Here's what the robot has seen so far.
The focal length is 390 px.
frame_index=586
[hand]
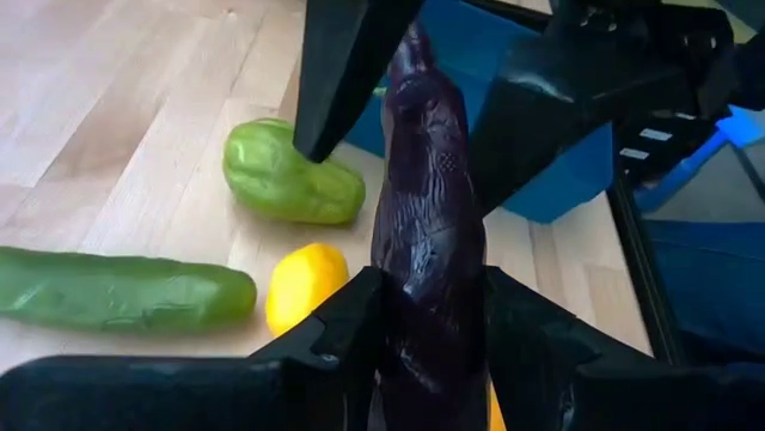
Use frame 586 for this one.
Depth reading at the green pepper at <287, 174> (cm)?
25.6
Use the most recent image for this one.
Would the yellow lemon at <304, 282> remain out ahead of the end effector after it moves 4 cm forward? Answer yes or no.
Yes.
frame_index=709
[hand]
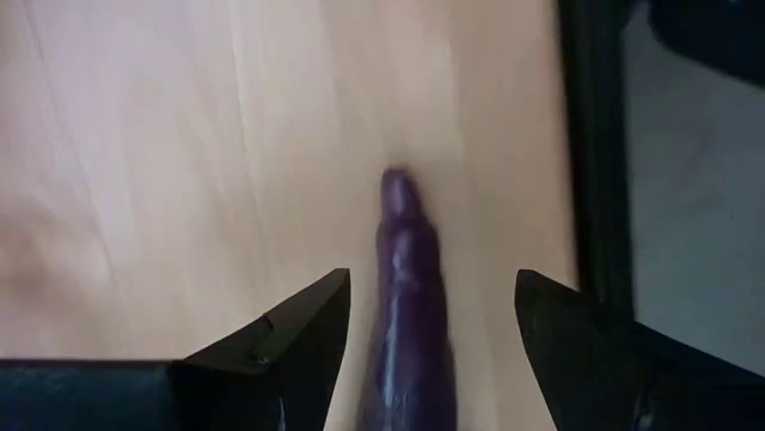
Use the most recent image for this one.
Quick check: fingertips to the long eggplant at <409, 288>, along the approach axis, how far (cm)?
4.3
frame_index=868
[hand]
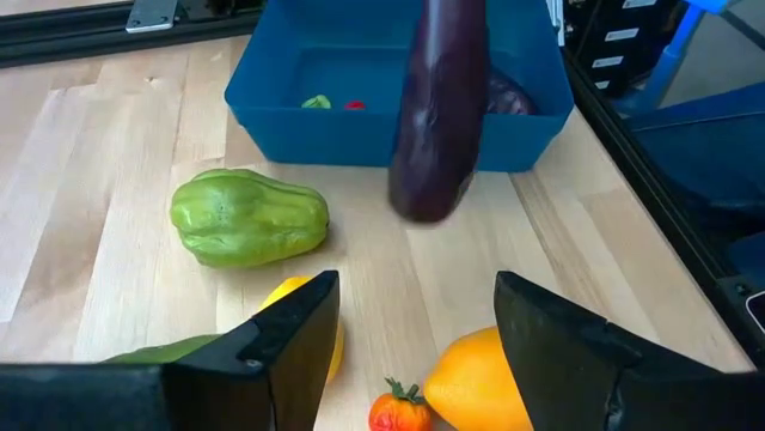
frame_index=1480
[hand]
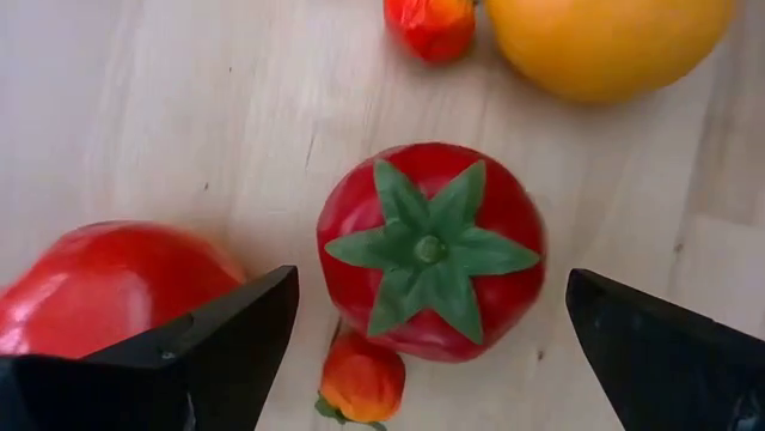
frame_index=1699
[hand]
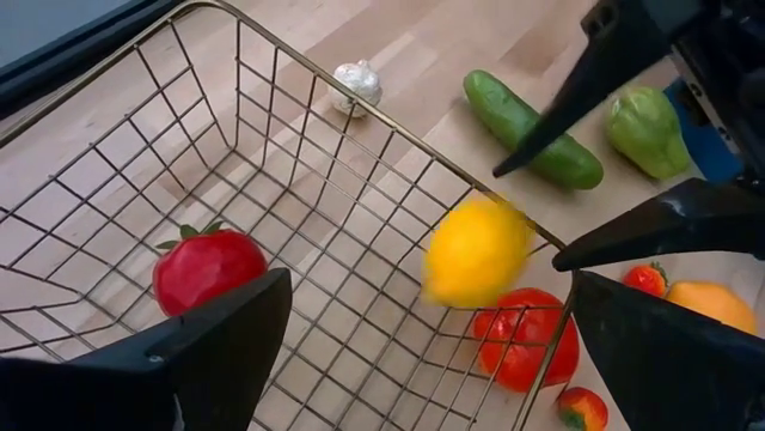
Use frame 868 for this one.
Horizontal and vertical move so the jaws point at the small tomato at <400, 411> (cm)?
left by 0.3 and down by 10.5
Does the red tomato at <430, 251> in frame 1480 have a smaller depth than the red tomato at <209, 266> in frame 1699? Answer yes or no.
Yes.
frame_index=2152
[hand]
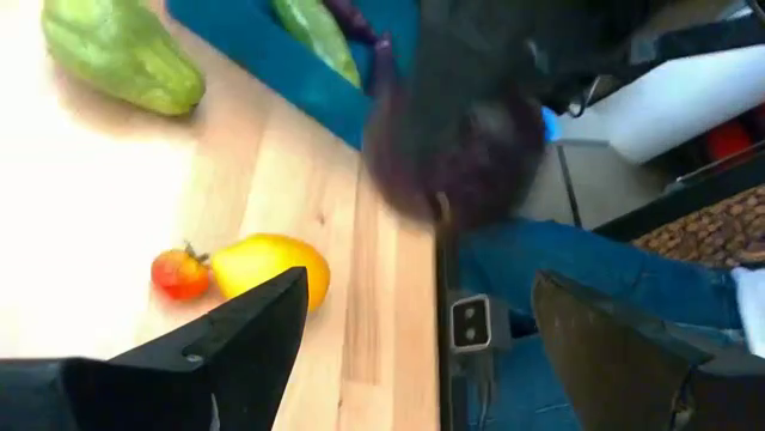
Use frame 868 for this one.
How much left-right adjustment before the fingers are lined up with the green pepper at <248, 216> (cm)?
left by 9.8
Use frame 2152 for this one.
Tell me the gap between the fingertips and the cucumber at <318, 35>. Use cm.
34.1
